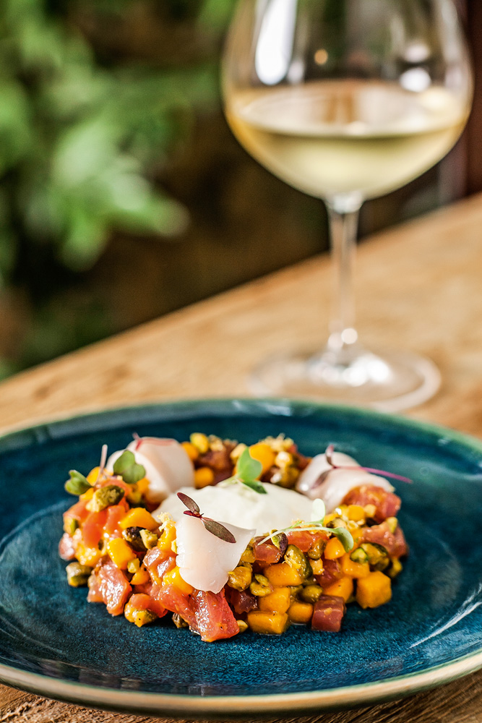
Query: Can you tell how far the white sour cream dollop at (244, 505) is from the camera?
[A] 0.428 m [B] 0.200 m
Result: A
Query: What's the distance to the microgreen sprout at (353, 467) from the camera position?
[A] 0.243 m [B] 0.447 m [C] 0.132 m [D] 0.072 m
Result: B
Query: What's the depth to the glass foot base?
[A] 0.620 m [B] 0.286 m [C] 0.421 m
Result: A
Query: From this vantage point, how far off is the thin white radish slice at (335, 479)?
[A] 0.245 m [B] 0.442 m
Result: B
Query: distance from camera to the red tuna piece at (375, 499)?
[A] 0.434 m [B] 0.705 m
Result: A
